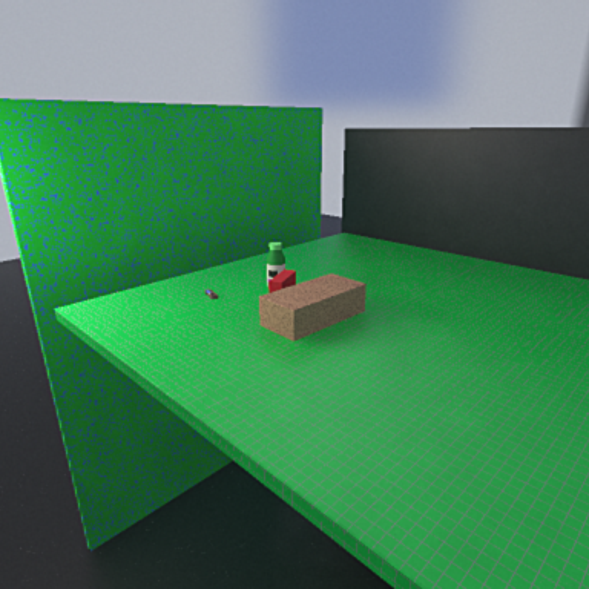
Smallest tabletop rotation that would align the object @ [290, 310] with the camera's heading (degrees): 47
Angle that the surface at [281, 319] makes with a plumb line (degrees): 0
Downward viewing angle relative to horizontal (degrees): 21
